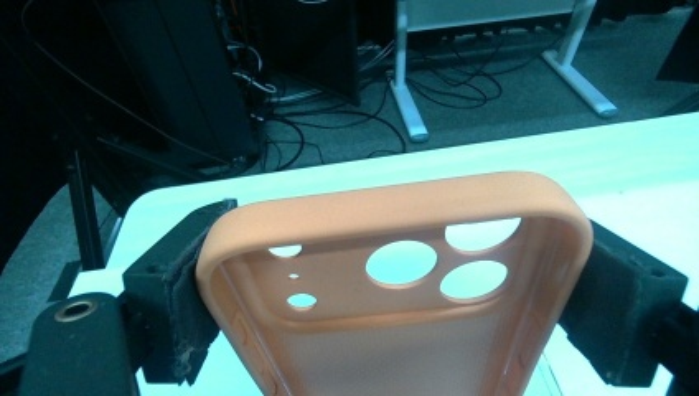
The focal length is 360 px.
Question: Depth-wise, which is further back, the orange phone case at (396, 215) or the spot at (449, 55)?
[1] the orange phone case at (396, 215)
[2] the spot at (449, 55)
Answer: 2

Question: Depth to the spot at (330, 353), please.
[1] 68 mm
[2] 96 mm
[3] 34 mm
[4] 48 mm
Answer: 2

Question: Straight-line distance, the spot at (277, 80) to the orange phone case at (396, 215)?
[1] 837 mm
[2] 1601 mm
Answer: 2

Question: Less than 2000 mm between the lens and the spot at (185, 147)?
[1] Yes
[2] No
Answer: 1

